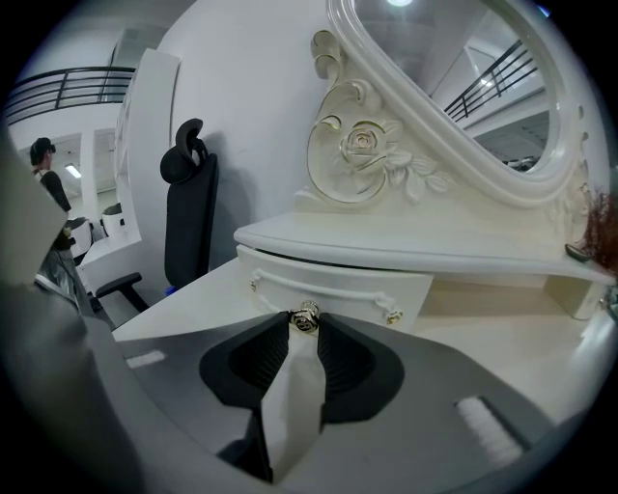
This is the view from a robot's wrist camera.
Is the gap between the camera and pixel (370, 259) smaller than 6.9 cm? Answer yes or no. No
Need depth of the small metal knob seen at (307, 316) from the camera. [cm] 10.2
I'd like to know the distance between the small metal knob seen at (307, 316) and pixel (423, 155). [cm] 23.3
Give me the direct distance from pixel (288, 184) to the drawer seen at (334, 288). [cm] 28.7
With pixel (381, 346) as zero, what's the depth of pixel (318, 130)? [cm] 12.4
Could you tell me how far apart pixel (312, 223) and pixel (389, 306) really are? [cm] 11.6
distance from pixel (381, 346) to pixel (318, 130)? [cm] 25.1
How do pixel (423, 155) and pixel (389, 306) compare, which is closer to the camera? pixel (389, 306)
